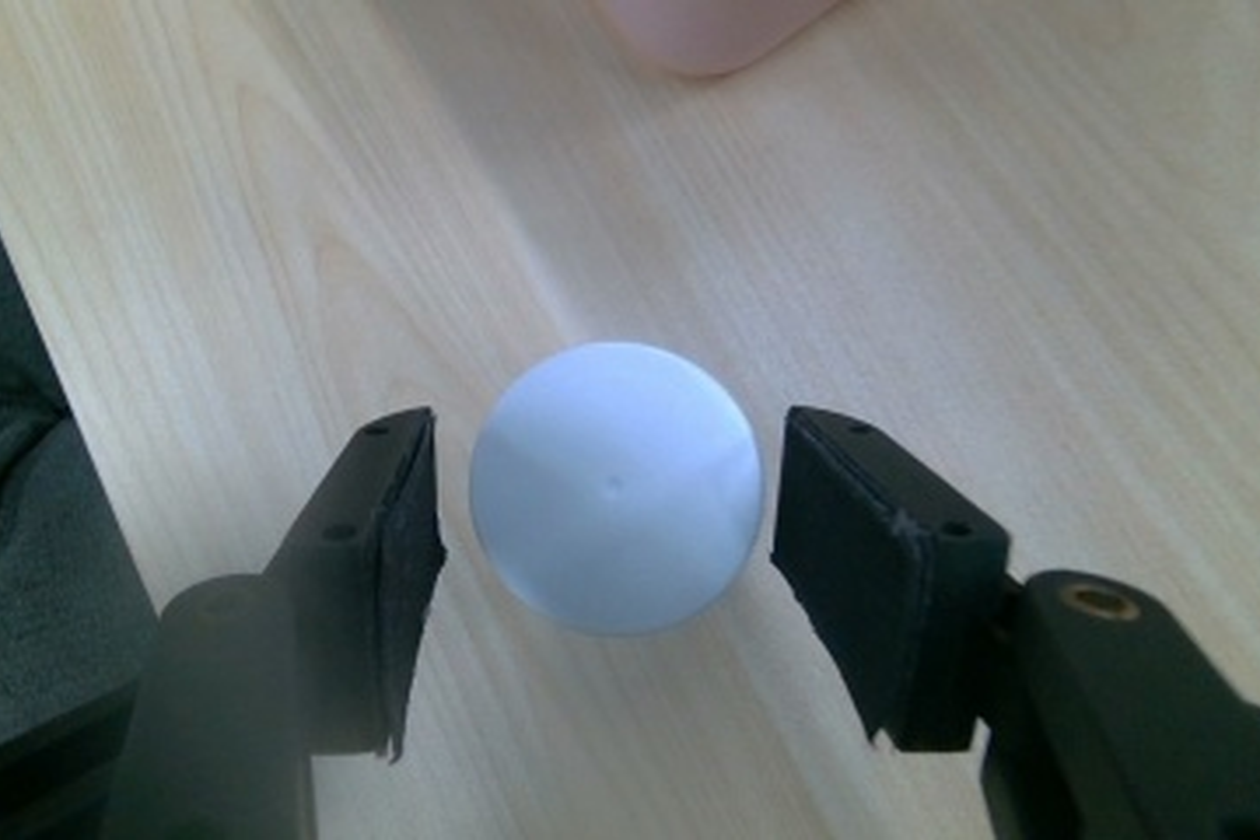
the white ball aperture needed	3.4 cm
